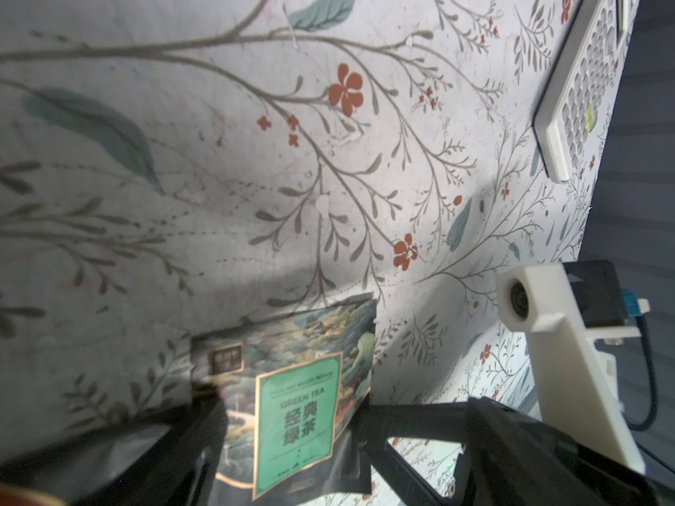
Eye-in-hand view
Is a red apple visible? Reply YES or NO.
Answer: NO
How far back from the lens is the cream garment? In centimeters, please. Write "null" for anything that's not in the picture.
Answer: null
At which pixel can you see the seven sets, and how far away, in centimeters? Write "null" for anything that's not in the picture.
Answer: null
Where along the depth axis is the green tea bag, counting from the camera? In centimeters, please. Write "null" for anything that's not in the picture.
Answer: roughly 12.1 centimeters
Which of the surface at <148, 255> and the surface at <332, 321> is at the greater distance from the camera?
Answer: the surface at <332, 321>
